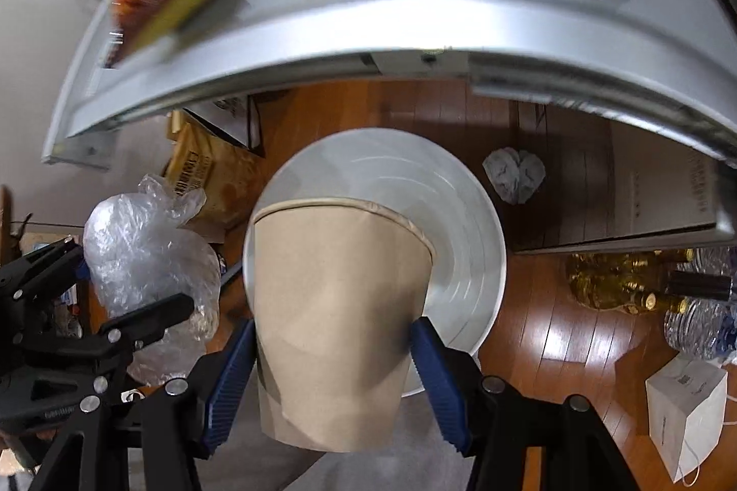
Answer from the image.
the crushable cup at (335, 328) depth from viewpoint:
10 centimetres.
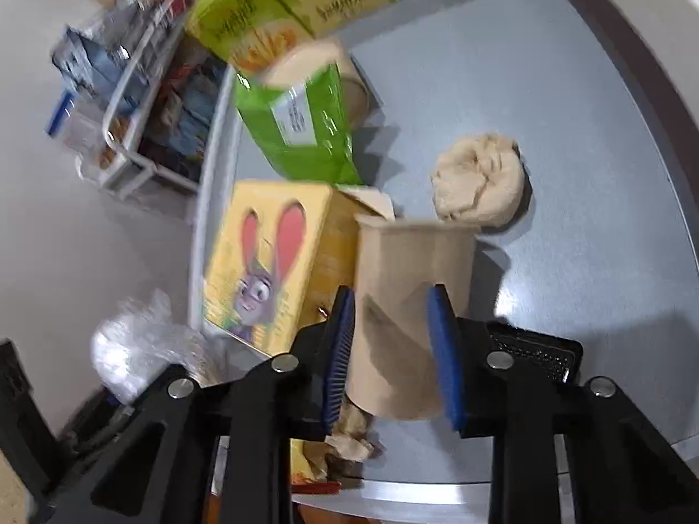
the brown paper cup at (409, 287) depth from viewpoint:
14 centimetres.
